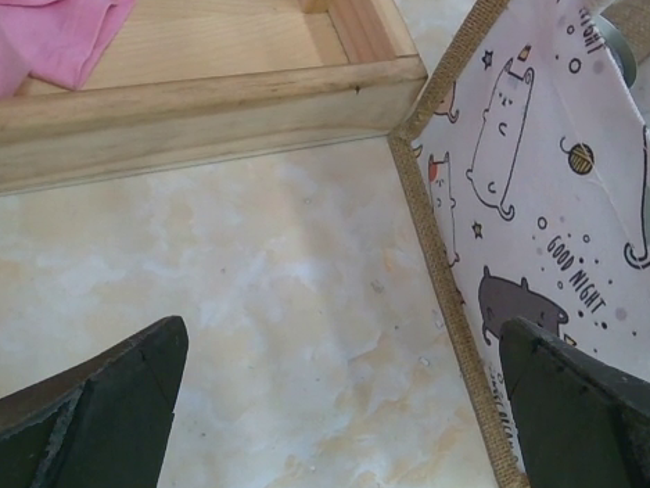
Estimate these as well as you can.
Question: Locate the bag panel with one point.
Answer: <541, 207>

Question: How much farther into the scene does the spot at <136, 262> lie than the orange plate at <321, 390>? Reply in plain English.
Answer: I can't tell, because I don't see any orange plate.

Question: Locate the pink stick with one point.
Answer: There isn't a pink stick in this view.

